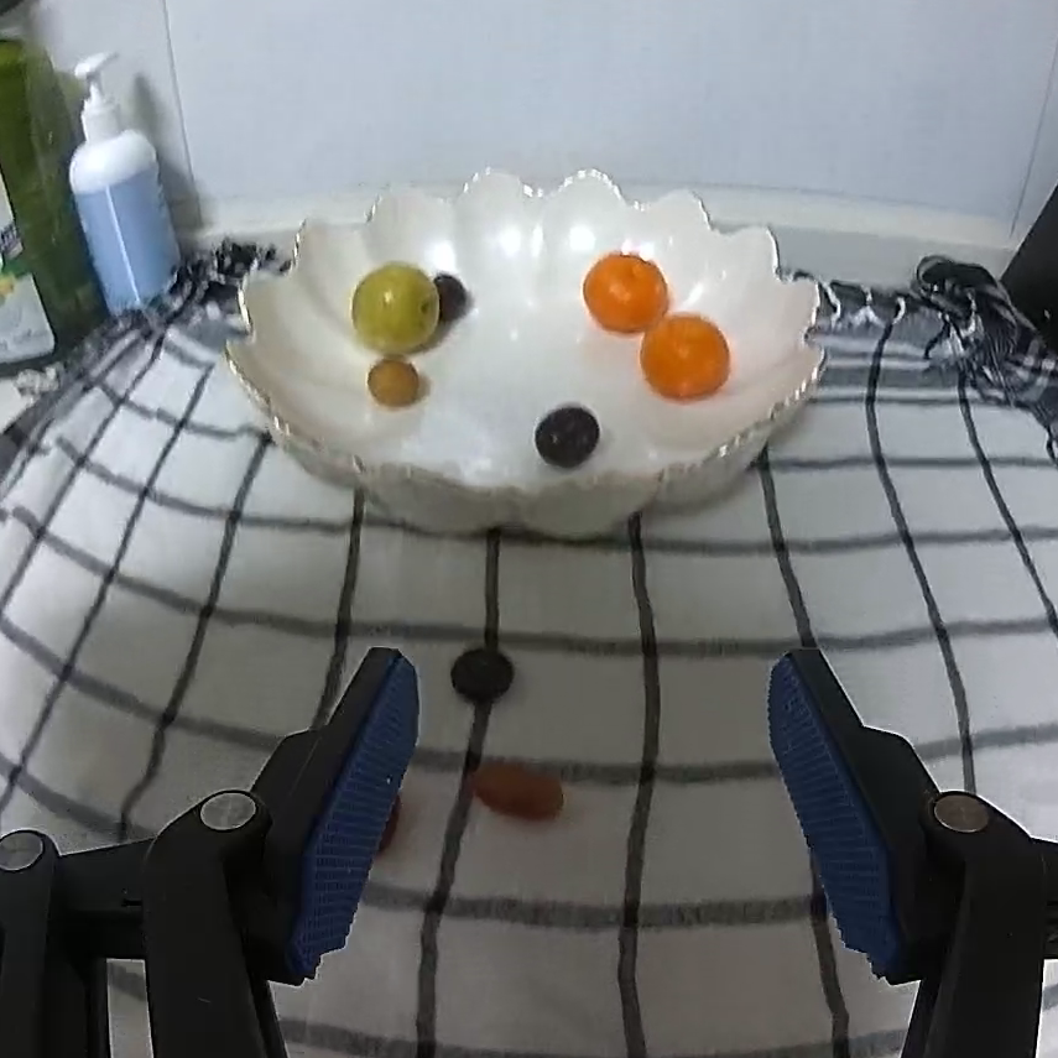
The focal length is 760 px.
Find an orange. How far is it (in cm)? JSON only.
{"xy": [688, 358], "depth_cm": 37.4}
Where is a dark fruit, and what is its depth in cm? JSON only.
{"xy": [571, 430], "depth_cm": 33.8}
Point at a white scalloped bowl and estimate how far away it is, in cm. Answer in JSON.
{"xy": [536, 234], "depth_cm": 46.1}
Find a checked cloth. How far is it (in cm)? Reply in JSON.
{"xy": [619, 1005], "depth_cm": 18.3}
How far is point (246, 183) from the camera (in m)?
0.46
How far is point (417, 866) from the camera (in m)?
0.21
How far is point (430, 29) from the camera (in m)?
0.40
